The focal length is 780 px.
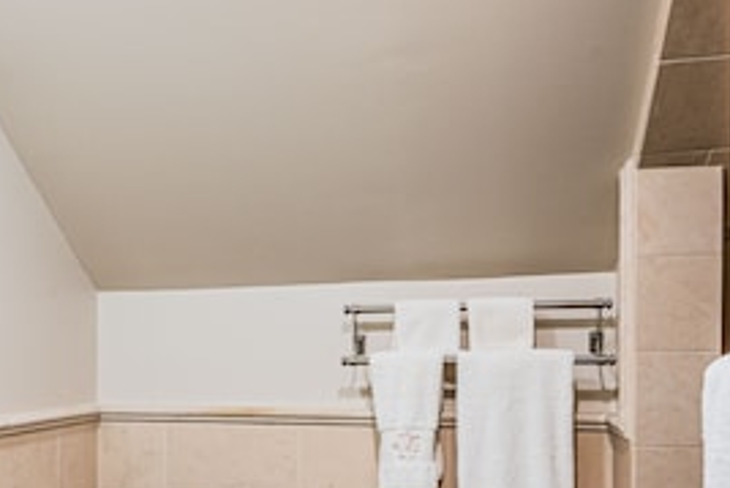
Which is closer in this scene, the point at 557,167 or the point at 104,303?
the point at 557,167

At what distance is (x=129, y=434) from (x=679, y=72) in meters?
1.75

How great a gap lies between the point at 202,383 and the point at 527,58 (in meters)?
1.29

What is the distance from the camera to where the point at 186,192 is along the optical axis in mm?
2115

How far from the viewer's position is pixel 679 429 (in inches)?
70.7

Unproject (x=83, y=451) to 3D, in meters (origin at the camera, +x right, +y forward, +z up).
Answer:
(-0.85, 2.21, -0.62)

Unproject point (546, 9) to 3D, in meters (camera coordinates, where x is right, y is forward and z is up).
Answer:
(0.36, 1.74, 0.48)

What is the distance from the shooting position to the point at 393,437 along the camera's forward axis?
2.08 meters

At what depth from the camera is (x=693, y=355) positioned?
183 centimetres

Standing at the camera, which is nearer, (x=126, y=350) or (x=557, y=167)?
(x=557, y=167)

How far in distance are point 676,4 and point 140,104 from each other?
1.19 m

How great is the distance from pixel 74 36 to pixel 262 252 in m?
0.77

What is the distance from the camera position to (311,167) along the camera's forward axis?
2041 mm

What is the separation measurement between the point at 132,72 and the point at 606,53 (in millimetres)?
1068

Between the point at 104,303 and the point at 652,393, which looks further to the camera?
the point at 104,303

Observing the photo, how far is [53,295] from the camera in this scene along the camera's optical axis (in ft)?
7.02

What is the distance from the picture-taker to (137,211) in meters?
2.16

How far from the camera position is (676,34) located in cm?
169

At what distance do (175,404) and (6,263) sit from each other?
2.25 ft

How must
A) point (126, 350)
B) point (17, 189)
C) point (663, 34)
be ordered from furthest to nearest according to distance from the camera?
point (126, 350)
point (17, 189)
point (663, 34)

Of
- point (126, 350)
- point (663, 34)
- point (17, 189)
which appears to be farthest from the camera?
point (126, 350)

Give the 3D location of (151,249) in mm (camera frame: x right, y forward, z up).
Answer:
(-640, 2263, -19)

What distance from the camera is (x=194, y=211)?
7.08ft
